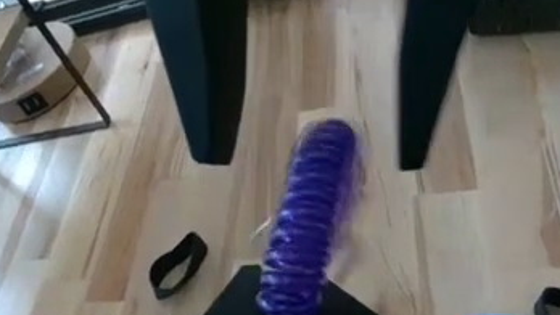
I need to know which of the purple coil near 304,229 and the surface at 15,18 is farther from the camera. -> the surface at 15,18
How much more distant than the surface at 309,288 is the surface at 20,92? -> 49.6 cm
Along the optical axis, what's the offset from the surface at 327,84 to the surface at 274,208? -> -7.4 cm
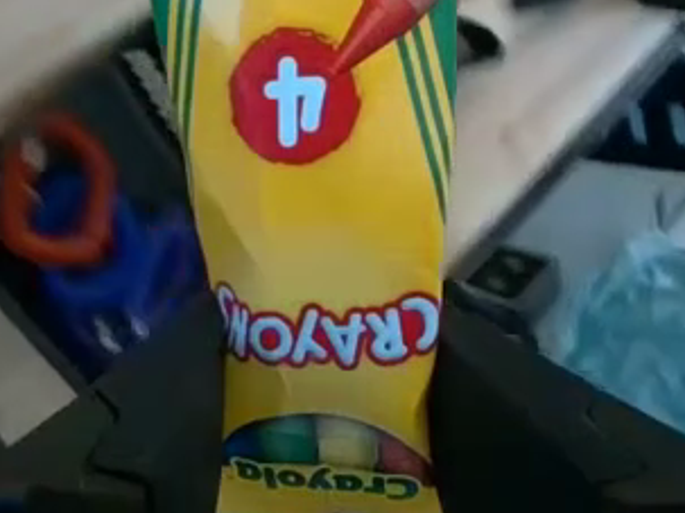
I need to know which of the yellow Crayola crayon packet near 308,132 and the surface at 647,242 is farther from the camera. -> the surface at 647,242
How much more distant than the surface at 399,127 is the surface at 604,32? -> 45.2 cm
